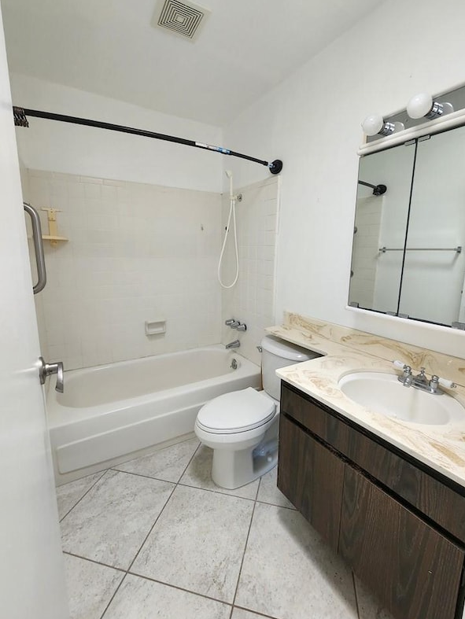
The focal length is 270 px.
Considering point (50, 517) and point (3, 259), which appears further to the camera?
point (50, 517)

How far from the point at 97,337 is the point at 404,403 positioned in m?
2.13

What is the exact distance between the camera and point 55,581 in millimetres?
724

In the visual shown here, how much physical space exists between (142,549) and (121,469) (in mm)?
548

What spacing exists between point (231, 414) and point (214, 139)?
2.30 m

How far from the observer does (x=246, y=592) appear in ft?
3.59

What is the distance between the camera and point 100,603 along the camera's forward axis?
107cm

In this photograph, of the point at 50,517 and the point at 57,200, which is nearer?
the point at 50,517

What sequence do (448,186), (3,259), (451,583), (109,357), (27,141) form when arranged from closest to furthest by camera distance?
(3,259)
(451,583)
(448,186)
(27,141)
(109,357)

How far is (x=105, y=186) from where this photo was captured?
2065mm

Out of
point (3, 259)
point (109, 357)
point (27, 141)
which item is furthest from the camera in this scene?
point (109, 357)

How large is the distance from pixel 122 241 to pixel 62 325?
0.79m

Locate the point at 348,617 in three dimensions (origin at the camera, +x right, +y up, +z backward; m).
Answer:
(0.43, -1.12, -1.01)

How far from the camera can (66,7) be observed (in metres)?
1.22

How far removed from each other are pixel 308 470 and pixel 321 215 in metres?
1.30

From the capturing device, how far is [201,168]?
239 cm

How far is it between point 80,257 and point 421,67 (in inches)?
89.1

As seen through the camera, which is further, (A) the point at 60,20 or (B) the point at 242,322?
(B) the point at 242,322

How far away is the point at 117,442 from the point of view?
5.57 ft

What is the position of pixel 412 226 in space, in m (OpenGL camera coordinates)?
(0.77, 0.36, -1.12)

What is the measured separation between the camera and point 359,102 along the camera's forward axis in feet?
4.18

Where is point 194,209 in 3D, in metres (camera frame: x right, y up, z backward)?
(-0.34, 0.91, -2.43)

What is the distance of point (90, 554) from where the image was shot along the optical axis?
4.07 ft
